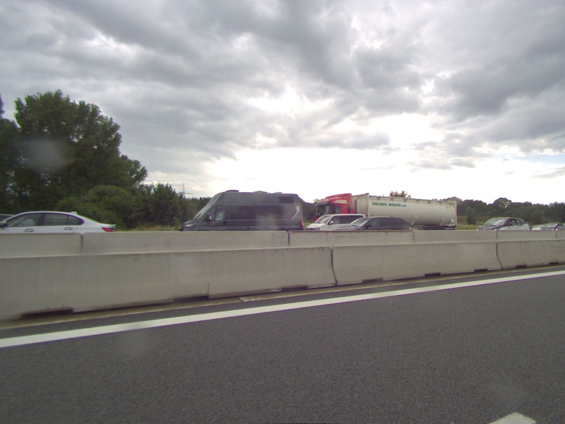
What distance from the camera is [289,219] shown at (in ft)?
61.1

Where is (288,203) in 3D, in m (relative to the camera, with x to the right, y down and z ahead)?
(0.34, -0.43, 18.69)

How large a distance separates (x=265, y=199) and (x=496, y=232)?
1216 cm

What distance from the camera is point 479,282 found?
7.66 m

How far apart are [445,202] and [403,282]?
32.0m

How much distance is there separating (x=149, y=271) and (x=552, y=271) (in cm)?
1034

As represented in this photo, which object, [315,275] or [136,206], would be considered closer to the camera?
[315,275]

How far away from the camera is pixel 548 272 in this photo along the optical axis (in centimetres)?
895

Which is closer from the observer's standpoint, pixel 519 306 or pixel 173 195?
pixel 519 306

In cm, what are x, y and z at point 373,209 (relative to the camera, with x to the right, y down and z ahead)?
(823, -24, 3107)

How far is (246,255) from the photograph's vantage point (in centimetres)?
669

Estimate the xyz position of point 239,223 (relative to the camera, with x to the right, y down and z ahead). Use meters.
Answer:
(-2.10, 0.56, 17.30)

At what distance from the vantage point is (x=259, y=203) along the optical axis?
58.8 ft

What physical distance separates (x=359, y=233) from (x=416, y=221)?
23949 millimetres

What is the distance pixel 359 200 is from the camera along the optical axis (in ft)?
105

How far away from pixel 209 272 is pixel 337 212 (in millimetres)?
19421

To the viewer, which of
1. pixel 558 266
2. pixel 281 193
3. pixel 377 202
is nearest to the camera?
pixel 558 266

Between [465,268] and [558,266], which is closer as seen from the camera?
[465,268]

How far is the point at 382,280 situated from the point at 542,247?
7.55 meters

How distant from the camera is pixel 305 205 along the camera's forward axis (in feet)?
62.5

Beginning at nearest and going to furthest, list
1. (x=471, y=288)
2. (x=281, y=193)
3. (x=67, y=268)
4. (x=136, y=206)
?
(x=67, y=268), (x=471, y=288), (x=281, y=193), (x=136, y=206)

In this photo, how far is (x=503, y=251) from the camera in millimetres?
10360

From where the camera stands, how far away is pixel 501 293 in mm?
6559
